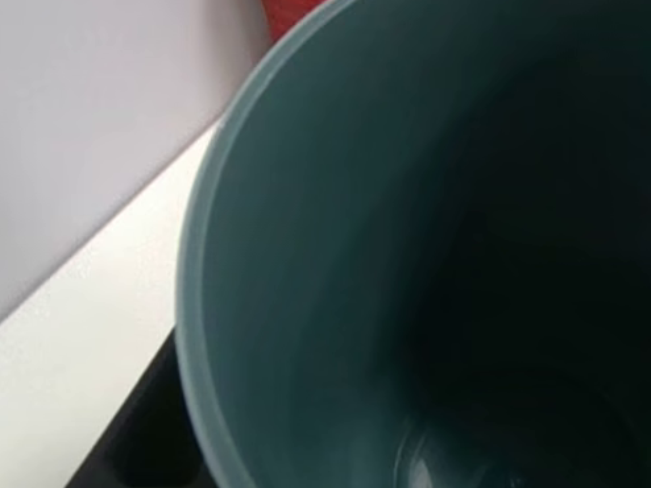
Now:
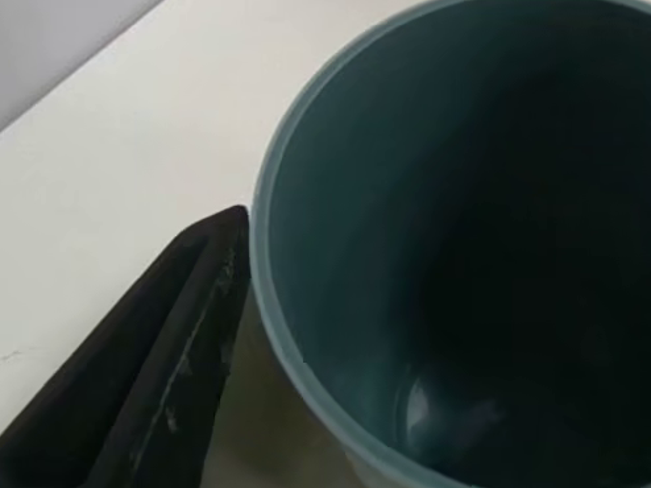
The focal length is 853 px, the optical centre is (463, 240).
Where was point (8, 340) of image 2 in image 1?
out of view
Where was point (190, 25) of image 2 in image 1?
[159, 221]
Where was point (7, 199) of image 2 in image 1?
out of view
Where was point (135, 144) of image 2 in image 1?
[111, 335]
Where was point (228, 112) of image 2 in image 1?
hidden
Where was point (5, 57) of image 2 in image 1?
out of view
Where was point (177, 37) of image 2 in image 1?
[147, 233]
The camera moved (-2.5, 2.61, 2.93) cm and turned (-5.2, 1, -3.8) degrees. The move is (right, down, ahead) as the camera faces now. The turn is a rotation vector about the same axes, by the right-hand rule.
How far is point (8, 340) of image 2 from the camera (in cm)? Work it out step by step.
Match in image 1: out of view, so can't triangulate
Estimated depth: about 21.9 cm
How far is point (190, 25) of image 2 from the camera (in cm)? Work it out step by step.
Match in image 1: (159, 221)
Lens distortion: small
With the camera's turn undone = (159, 221) rotated by (5.2, -1, 3.8) degrees = (144, 122)
Disparity in y = 122 - 25 = 97 px
Pixels from centre = 122 - 240 = -118 px
Depth = (focal length * move down - pixels from centre * move ahead) / disparity = (853 * 2.61 - (-118) * 2.93) / 97 = (2226.33 - (-345.74)) / 97 = 2572.07 / 97 = 26.5 cm
